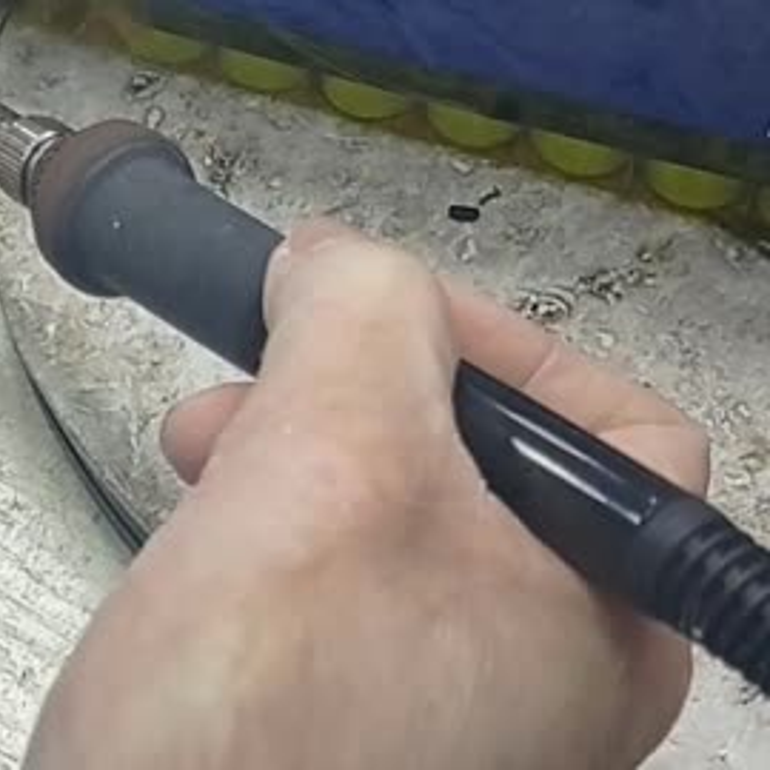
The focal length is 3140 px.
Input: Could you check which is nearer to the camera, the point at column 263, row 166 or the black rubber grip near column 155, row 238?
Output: The black rubber grip near column 155, row 238, I think.
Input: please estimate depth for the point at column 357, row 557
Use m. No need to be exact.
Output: It's about 0.42 metres away.
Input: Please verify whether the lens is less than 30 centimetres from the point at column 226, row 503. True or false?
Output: False.
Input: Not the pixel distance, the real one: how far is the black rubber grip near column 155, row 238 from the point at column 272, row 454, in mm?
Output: Straight line: 61 millimetres.
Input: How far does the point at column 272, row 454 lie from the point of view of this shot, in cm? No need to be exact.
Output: Depth: 42 centimetres.
